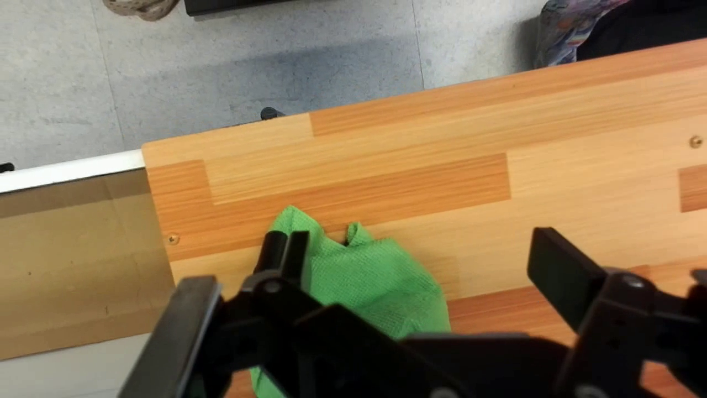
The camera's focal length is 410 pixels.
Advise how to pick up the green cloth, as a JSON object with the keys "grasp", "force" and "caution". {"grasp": "pinch a raised fold", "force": "light but firm", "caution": "avoid pressing the fingers into the wooden surface"}
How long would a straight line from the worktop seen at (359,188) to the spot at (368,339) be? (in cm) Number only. 17.8
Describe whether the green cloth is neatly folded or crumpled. Crumpled
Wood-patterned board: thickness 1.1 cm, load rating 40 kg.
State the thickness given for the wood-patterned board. 1.1 cm
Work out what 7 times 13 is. 7 times 13 is 91.
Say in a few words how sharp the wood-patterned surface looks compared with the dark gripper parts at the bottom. Surface fairly sharp, gripper parts blurrier
